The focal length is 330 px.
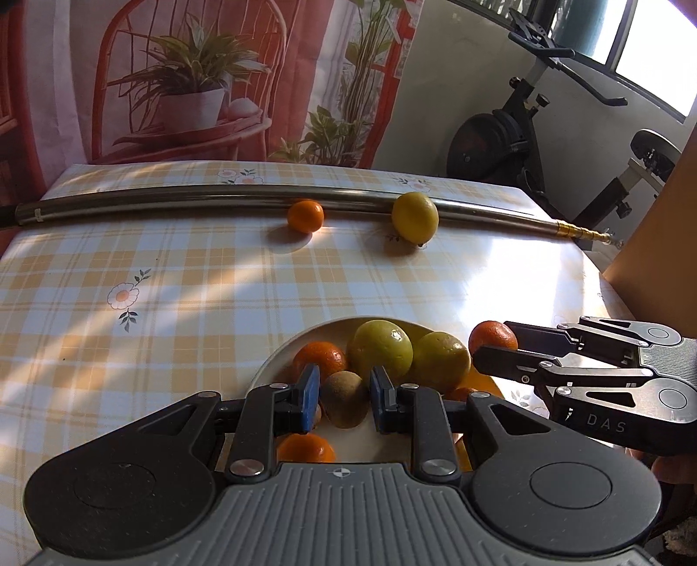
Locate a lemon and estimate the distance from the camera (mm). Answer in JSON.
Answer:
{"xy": [415, 217], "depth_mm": 348}

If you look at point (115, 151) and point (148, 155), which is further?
point (148, 155)

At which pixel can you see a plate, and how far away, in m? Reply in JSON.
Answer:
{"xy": [282, 352], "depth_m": 0.212}

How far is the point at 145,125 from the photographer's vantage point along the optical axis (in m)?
0.461

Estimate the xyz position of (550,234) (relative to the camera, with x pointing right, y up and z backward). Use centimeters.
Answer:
(38.3, 11.2, -50.6)

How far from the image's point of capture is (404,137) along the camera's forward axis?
1.381m

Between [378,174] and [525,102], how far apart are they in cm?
97.1

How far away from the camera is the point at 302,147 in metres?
0.828

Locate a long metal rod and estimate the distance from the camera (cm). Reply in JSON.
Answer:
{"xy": [174, 203], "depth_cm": 31.6}

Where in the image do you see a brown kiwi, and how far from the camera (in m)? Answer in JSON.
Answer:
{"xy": [344, 399], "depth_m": 0.135}

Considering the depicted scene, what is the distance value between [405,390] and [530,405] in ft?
0.708

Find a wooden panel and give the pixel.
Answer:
(654, 240)

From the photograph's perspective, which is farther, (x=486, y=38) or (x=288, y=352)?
(x=486, y=38)

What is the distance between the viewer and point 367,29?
0.653 metres

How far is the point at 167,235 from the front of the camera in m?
0.299

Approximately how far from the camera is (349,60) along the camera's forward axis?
701mm

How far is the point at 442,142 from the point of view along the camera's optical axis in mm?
1427

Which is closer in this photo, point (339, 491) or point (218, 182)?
point (339, 491)

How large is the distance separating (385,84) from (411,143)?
58.6 cm

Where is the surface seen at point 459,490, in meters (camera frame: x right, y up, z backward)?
(0.023, -0.038, -0.053)

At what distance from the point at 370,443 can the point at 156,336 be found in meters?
0.177

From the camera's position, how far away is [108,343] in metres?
0.205

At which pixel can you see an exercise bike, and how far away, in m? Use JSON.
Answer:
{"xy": [523, 139], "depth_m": 0.997}
